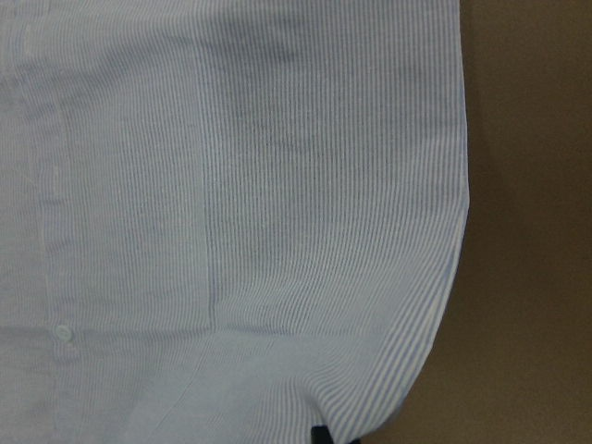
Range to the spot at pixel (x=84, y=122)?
About 11.1 inches.
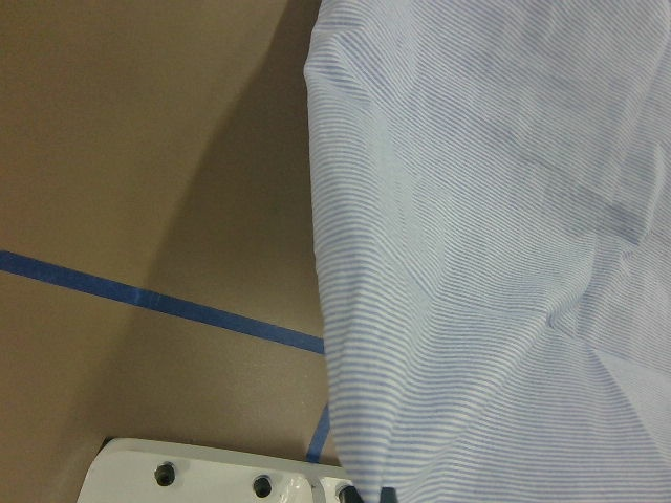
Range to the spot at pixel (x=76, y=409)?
About 10.5 inches.
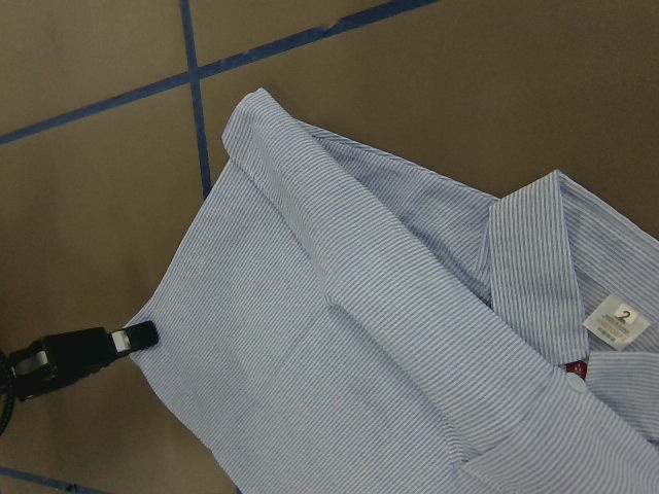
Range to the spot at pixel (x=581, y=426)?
About 10.5 inches.
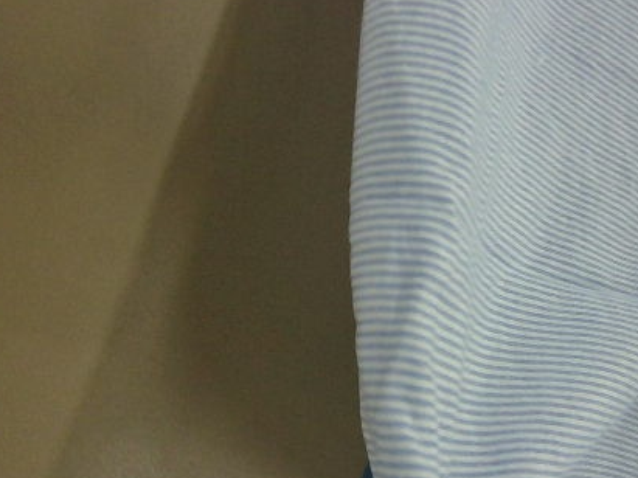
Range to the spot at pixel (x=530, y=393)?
About 8.5 inches.
